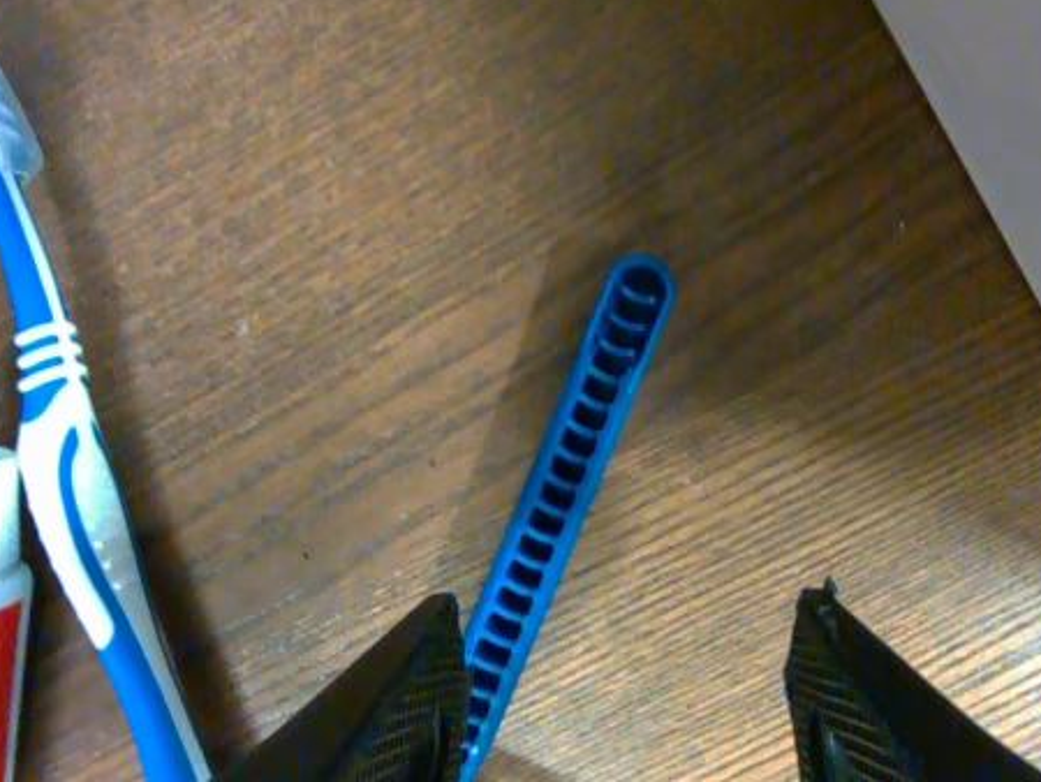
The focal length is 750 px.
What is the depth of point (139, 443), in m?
0.128
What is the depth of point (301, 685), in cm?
12.8
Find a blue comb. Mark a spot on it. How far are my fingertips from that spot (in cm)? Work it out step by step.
Where the fingertips would meet: at (626, 632), depth ≈ 9.5 cm
Blue comb: at (635, 306), depth ≈ 11.9 cm
Forward = object depth − fingertip depth = 11.9 − 9.5 = 2.4 cm
Right of the fingertips ≈ 0.1 cm
Down from the fingertips ≈ -4.3 cm
Straight-line distance = √(forward² + right² + down²) = √(2.4² + 0.1² + (-4.3)²) = 4.9 cm
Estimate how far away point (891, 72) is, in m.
0.123
